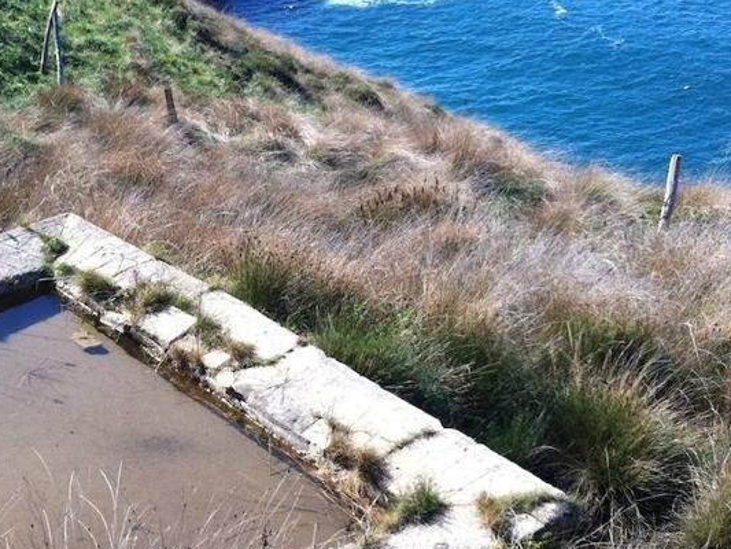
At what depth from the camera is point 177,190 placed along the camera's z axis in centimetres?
956

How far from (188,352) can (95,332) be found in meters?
0.66

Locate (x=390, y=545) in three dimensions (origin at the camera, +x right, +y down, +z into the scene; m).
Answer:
(0.10, 1.11, 4.66)

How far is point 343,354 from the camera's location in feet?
20.3

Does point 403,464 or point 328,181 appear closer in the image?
point 403,464

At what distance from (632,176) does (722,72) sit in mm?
15990

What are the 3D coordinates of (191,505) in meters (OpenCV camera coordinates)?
(-0.77, 1.02, 4.93)

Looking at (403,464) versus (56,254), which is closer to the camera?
(403,464)

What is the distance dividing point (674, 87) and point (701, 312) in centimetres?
3096

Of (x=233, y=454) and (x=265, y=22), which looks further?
(x=265, y=22)

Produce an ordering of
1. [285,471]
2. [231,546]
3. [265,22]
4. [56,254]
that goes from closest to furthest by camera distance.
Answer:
[231,546], [285,471], [56,254], [265,22]

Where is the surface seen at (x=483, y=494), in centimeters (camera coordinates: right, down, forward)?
(50, 95, 496)

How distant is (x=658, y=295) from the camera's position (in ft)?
24.9

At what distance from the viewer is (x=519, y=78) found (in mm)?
36681

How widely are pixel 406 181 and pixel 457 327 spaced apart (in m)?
8.23

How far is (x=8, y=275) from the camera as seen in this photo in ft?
21.6

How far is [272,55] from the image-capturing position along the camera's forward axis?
2586 cm

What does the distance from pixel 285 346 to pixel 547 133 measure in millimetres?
27820

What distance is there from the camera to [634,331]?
6.91 meters

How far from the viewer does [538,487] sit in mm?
5025

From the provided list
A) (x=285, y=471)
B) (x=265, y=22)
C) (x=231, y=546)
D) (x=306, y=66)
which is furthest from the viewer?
(x=265, y=22)

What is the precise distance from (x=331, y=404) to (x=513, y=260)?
285 cm

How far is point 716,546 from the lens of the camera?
210 inches
